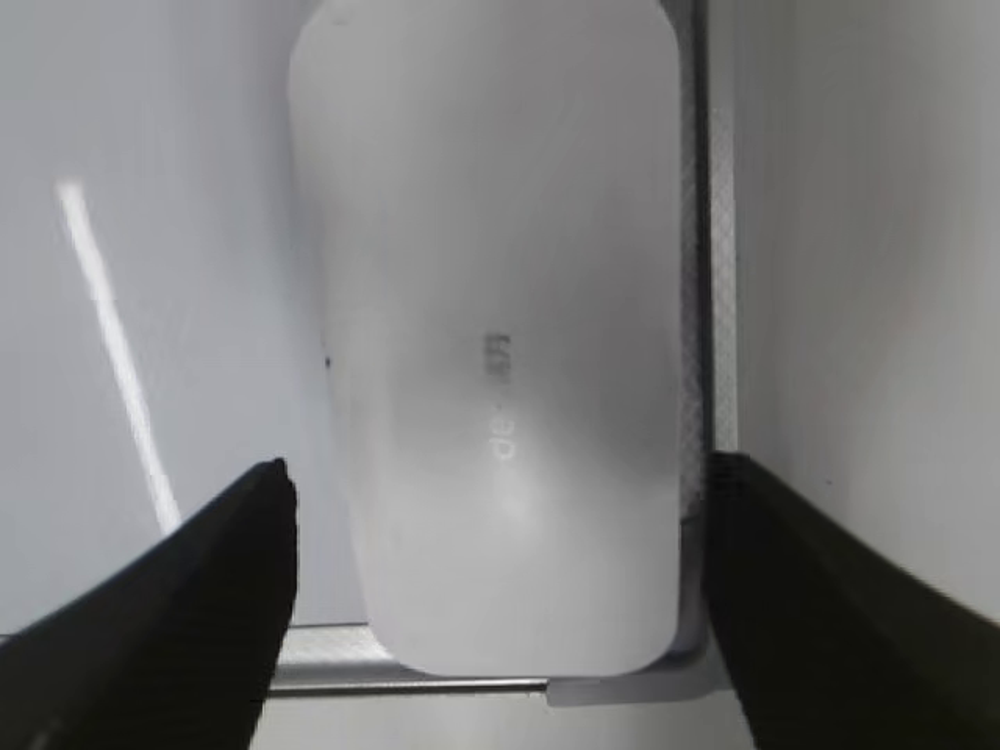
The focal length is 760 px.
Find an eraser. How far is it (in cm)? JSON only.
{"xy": [492, 313], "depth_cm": 12.8}
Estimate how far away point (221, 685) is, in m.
0.090
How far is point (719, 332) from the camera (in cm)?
15.8
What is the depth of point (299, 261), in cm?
16.2
